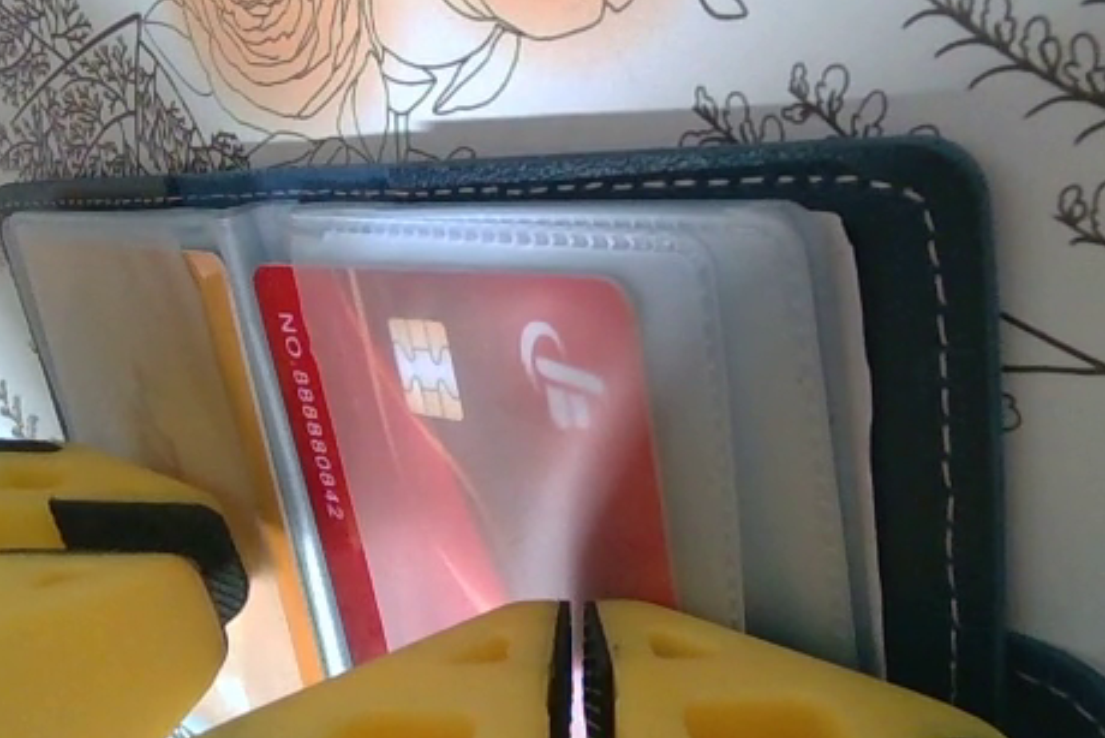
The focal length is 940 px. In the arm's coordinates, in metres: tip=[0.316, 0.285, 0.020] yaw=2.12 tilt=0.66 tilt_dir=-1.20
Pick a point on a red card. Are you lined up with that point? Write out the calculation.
Red card: at (496, 455)
Going straight down, the gripper lands at: (641, 589)
Error right in the image ~ -0.012 m
Error up in the image ~ 0.017 m
Image right, in the arm's axes = (cos(yaw), sin(yaw)) = (cos(2.12), sin(2.12)) = (-0.522, 0.853)
Image up, in the arm's axes = (-sin(yaw), cos(yaw)) = (-0.853, -0.522)
Move = error right * image right + error up * image up = -0.012 * (-0.522, 0.853) + 0.017 * (-0.853, -0.522) = (-0.008, -0.019) m
Target = tip + move = (0.316, 0.285) + (-0.008, -0.019) = (0.308, 0.266) m
Length of the move = sqrt((-0.008)**2 + (-0.019)**2) = 0.021 m
Lined up (within 0.02 m)? 0.021 >= 0.02, so no
